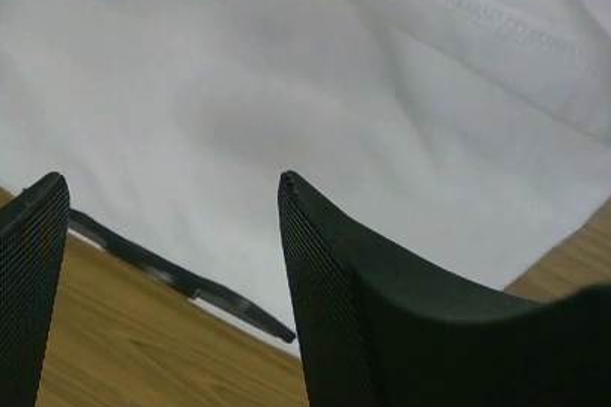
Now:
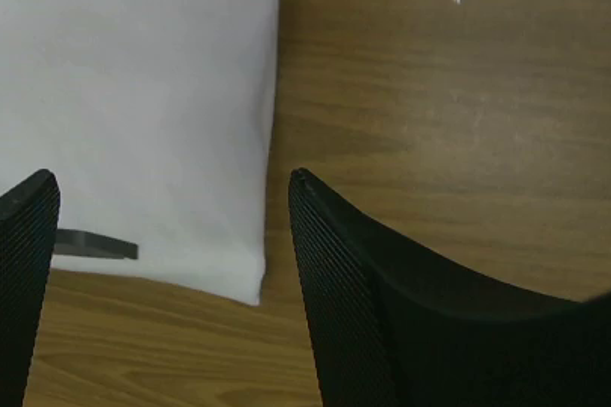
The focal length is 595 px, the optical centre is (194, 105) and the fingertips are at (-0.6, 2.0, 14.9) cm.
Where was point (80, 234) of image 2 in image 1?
[244, 302]
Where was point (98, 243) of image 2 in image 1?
[258, 316]
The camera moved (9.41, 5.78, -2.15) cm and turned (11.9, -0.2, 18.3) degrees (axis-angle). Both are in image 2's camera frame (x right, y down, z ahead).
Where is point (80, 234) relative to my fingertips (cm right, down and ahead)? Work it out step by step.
In image 1: (244, 302)
Lens distortion: small
With the camera's turn undone = (244, 302) rotated by (-11.9, 0.2, -18.3) degrees = (337, 420)
Parallax in x = 337 - 80 = 257 px
Pixels from centre = 337 - 194 = 143 px
Depth = (focal length * move right - pixels from centre * move ahead) / parallax = (595 * 9.41 - 143 * (-2.15)) / 257 = (5598.95 - (-307.45)) / 257 = 5906.4 / 257 = 23.0 cm
Right of the camera = (x - centre x) * depth / focal length = (80 - 194) * 23.0 / 595 = -4.4 cm
Down from the camera = (y - centre y) * depth / focal length = (234 - 105) * 23.0 / 595 = 5.0 cm
From the fingertips = (right, down, depth) - fingertips = (-4.4, 5.0, 23.0) - (-0.6, 2.0, 14.9) = (-3.8, 3.0, 8.1) cm
If I closed now, would that point be between the fingertips? no
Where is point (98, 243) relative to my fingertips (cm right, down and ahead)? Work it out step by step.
In image 1: (258, 316)
Lens distortion: small
With the camera's turn undone = (258, 316) rotated by (-11.9, 0.2, -18.3) degrees = (357, 431)
Parallax in x = 357 - 98 = 259 px
Pixels from centre = 357 - 194 = 163 px
Depth = (focal length * move right - pixels from centre * move ahead) / parallax = (595 * 9.41 - 163 * (-2.15)) / 259 = (5598.95 - (-350.45)) / 259 = 5949.4 / 259 = 23.0 cm
Right of the camera = (x - centre x) * depth / focal length = (98 - 194) * 23.0 / 595 = -3.7 cm
Down from the camera = (y - centre y) * depth / focal length = (243 - 105) * 23.0 / 595 = 5.3 cm
From the fingertips = (right, down, depth) - fingertips = (-3.7, 5.3, 23.0) - (-0.6, 2.0, 14.9) = (-3.1, 3.3, 8.1) cm
If I closed now, would that point be between the fingertips? no
